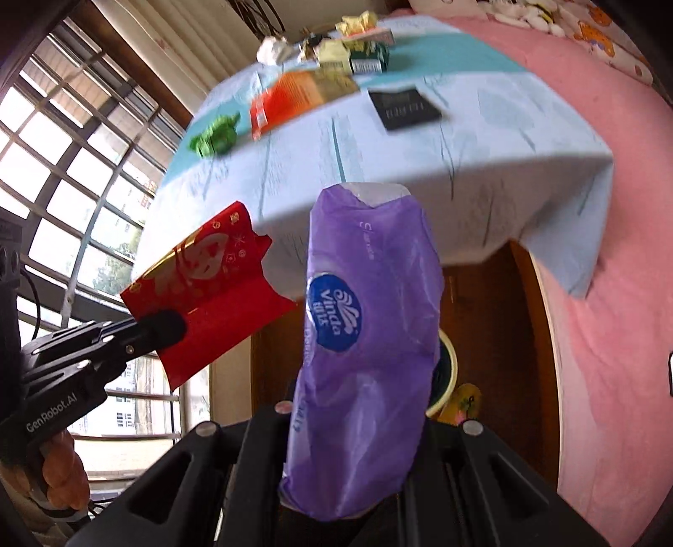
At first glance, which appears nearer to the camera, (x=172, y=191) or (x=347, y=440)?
(x=347, y=440)

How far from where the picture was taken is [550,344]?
418 millimetres

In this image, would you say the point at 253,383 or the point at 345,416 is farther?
the point at 253,383

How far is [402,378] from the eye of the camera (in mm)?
74

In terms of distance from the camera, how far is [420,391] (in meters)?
0.071

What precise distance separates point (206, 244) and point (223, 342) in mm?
57

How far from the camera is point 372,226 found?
0.330 feet

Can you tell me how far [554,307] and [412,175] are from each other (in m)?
0.446

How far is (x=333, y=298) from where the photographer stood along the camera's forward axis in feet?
0.266

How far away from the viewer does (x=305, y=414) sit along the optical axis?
2.53 inches

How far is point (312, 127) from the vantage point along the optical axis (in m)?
0.257

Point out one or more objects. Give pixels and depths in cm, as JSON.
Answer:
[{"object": "purple plastic tissue wrapper", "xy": [370, 336], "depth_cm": 8.0}]

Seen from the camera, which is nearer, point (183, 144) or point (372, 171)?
point (372, 171)

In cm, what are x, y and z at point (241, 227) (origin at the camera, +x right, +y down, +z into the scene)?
(-5.6, -3.6, 13.8)

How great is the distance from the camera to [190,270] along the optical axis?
12.4 centimetres

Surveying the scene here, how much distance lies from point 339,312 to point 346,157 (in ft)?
0.630

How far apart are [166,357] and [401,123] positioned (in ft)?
0.889

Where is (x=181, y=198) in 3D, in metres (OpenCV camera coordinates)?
(-0.231, -0.135, 0.314)
